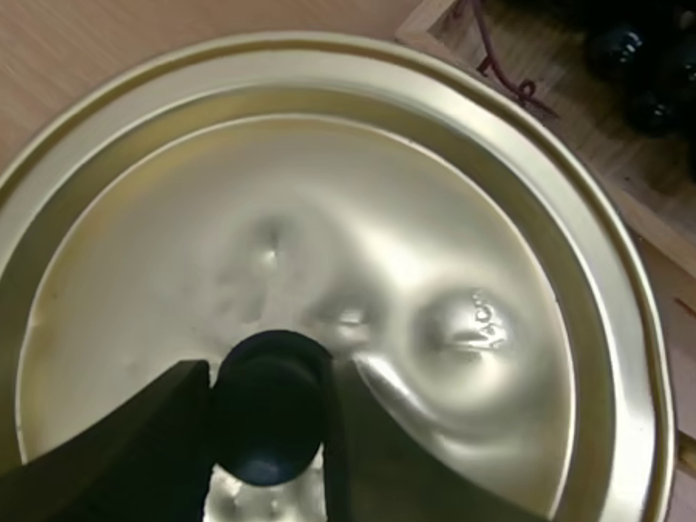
Prompt: What's the additional depth of the point at (676,379) compared with the lid located at (460,206)? Tell me briefly.
Response: Around 6.9 centimeters, I think.

Prompt: What's the additional depth of the point at (277,272) compared with the point at (333,389)? Tell me briefly.
Response: Around 3.3 centimeters, I think.

Prompt: How far does the camera sit from the point at (617,342)? Tell me briefly.
Response: Depth: 13.6 centimeters.

Prompt: What's the distance to the point at (330,280) from the camera position? Tell me briefly.
Response: Maybe 14.2 centimeters.

Prompt: How far does the point at (280,297) lie from the point of view of this shot? Tell me briefly.
Response: 14.3 centimeters, roughly.

Prompt: What's the distance from my viewpoint to the point at (200,195)? Tell me briefly.
Response: 14.4 centimeters or so.

